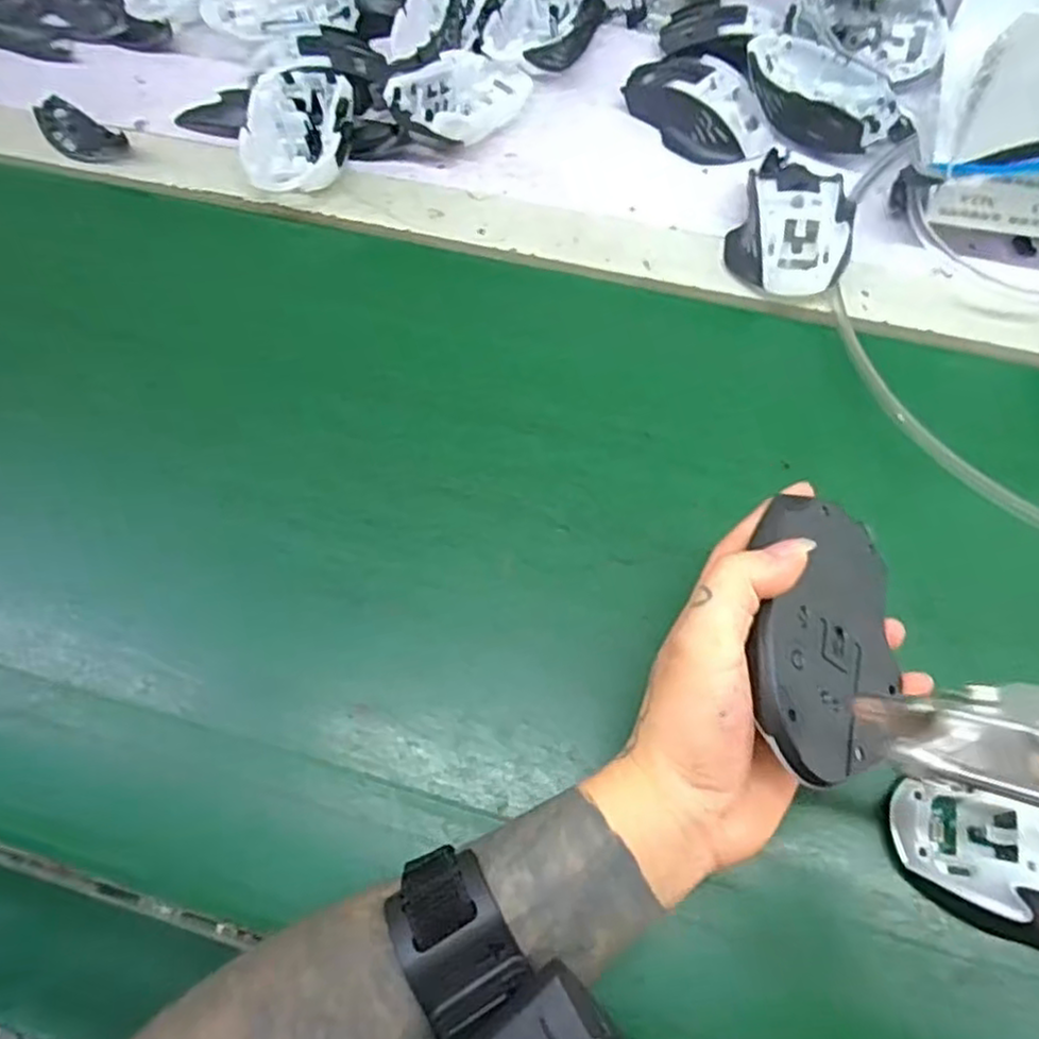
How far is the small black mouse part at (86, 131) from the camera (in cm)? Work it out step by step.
Endpoints: (33, 107), (123, 158)
Real size ≈ 7.6 cm
Size in the image = √((123 − 33)² + (158 − 107)²) = 103 px
Focal length ≈ 730 px
Distance from the camera = focal length × real size / size in the image = 730 × 7.6 / 103 = 53.9 cm
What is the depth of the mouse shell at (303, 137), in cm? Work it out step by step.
Endpoints: (297, 66), (297, 193)
Real size ≈ 8.9 cm
Size in the image = 193 − 66 = 127 px
Distance from the camera = focal length × real size / size in the image = 730 × 8.9 / 127 = 51.2 cm
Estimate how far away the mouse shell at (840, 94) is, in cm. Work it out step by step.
Endpoints: (747, 61), (912, 132)
Real size ≈ 12.8 cm
Size in the image = √((912 − 747)² + (132 − 61)²) = 180 px
Distance from the camera = focal length × real size / size in the image = 730 × 12.8 / 180 = 51.9 cm
